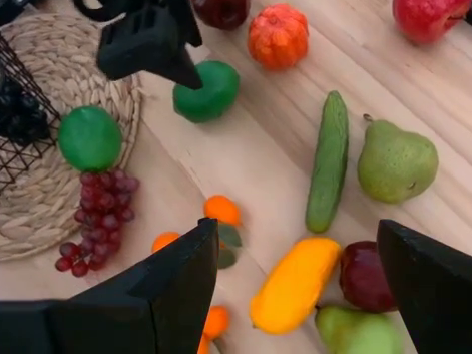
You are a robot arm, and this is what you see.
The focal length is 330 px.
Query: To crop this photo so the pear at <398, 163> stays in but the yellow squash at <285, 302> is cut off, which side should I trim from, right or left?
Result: left
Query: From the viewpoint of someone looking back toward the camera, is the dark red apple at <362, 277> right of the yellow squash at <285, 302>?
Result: no
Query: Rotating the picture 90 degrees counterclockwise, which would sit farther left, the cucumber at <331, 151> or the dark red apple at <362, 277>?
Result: the cucumber
